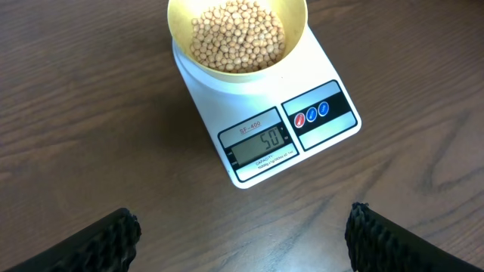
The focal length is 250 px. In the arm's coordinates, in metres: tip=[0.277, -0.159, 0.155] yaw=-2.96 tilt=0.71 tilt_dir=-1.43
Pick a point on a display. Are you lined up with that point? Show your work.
Display: at (266, 140)
Spot straight below the gripper: (236, 209)
Error right in the picture ≈ 0.029 m
Error up in the picture ≈ 0.068 m
Picture right, in the arm's axes = (cos(yaw), sin(yaw)) = (cos(-2.96), sin(-2.96)) = (-0.984, -0.181)
Picture up, in the arm's axes = (-sin(yaw), cos(yaw)) = (0.181, -0.984)
Move = error right · picture right + error up · picture up = 0.029 · (-0.984, -0.181) + 0.068 · (0.181, -0.984) = (-0.016, -0.072) m
Target = tip + move = (0.277, -0.159) + (-0.016, -0.072) = (0.261, -0.231) m
Length of the move = √((-0.016)² + (-0.072)²) = 0.074 m
Lined up (within 0.02 m)? 0.074 ≥ 0.02, so no
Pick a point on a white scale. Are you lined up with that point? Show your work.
White scale: at (274, 124)
Spot straight below the gripper: (236, 209)
Error right in the picture ≈ 0.037 m
Error up in the picture ≈ 0.085 m
Picture right, in the arm's axes = (cos(yaw), sin(yaw)) = (cos(-2.96), sin(-2.96)) = (-0.984, -0.181)
Picture up, in the arm's axes = (-sin(yaw), cos(yaw)) = (0.181, -0.984)
Move = error right · picture right + error up · picture up = 0.037 · (-0.984, -0.181) + 0.085 · (0.181, -0.984) = (-0.021, -0.090) m
Target = tip + move = (0.277, -0.159) + (-0.021, -0.090) = (0.256, -0.249) m
Length of the move = √((-0.021)² + (-0.090)²) = 0.092 m
Lined up (within 0.02 m)? 0.092 ≥ 0.02, so no
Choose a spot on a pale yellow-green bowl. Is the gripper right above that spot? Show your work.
Pale yellow-green bowl: at (291, 17)
Spot straight below the gripper: (236, 209)
Error right in the picture ≈ 0.046 m
Error up in the picture ≈ 0.175 m
Picture right, in the arm's axes = (cos(yaw), sin(yaw)) = (cos(-2.96), sin(-2.96)) = (-0.984, -0.181)
Picture up, in the arm's axes = (-sin(yaw), cos(yaw)) = (0.181, -0.984)
Move = error right · picture right + error up · picture up = 0.046 · (-0.984, -0.181) + 0.175 · (0.181, -0.984) = (-0.014, -0.181) m
Target = tip + move = (0.277, -0.159) + (-0.014, -0.181) = (0.263, -0.340) m
Length of the move = √((-0.014)² + (-0.181)²) = 0.182 m
Lined up (within 0.02 m)? 0.182 ≥ 0.02, so no
